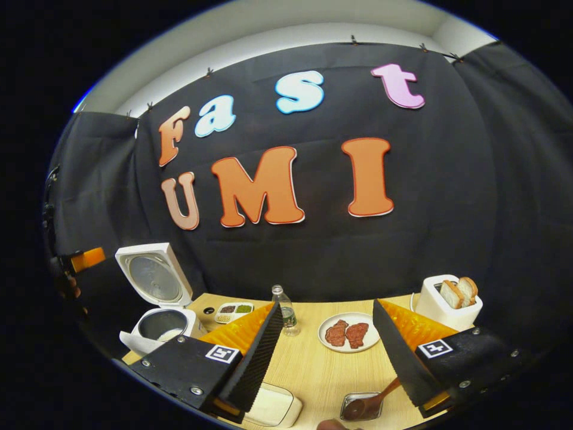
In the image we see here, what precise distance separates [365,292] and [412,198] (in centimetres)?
48.1

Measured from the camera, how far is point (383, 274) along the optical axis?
66.4 centimetres

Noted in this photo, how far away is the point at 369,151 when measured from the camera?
1.964 feet

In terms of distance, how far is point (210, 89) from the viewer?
0.698 metres

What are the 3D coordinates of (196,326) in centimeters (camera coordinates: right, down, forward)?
(-30.2, 37.9, 45.4)

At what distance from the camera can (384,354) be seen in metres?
0.344

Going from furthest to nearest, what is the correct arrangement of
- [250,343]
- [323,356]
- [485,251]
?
[485,251] → [323,356] → [250,343]

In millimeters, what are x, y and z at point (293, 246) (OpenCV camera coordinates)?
(25, 140, 748)

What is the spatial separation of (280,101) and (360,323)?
3.196 feet

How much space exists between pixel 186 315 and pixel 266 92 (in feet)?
3.196

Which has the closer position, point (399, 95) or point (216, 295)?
point (399, 95)

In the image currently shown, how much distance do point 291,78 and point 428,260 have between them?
3.393 feet

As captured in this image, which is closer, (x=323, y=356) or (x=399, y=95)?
(x=323, y=356)

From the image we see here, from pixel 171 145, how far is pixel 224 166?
0.404 metres

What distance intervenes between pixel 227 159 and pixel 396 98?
73.6cm

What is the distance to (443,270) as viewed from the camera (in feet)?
1.891

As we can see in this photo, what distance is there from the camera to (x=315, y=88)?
59.9 cm

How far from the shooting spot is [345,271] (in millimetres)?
707

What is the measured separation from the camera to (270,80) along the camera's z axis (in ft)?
2.082

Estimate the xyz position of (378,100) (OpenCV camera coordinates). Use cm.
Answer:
(32.2, -50.4, 54.6)

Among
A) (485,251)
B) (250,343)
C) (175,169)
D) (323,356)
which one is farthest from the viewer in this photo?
(175,169)

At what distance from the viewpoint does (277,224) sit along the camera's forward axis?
2.450 ft

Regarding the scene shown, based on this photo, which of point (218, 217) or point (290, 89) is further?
point (218, 217)
